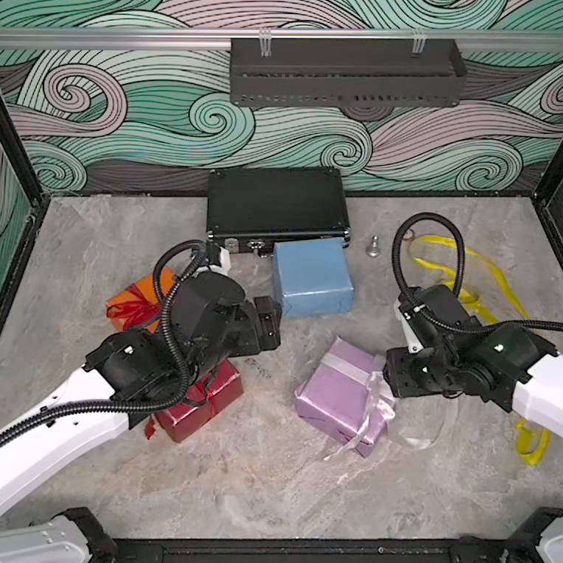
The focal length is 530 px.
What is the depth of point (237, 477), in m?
0.843
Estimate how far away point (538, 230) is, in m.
1.166
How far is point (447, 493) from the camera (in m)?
0.823
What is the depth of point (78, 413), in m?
0.475
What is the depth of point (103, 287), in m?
1.075
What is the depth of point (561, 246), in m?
1.208
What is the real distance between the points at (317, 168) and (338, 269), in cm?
30.9
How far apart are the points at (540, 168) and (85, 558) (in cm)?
116.7
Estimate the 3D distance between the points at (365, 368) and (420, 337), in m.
0.247
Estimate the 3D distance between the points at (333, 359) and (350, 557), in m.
0.284
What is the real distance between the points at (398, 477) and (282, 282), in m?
0.374
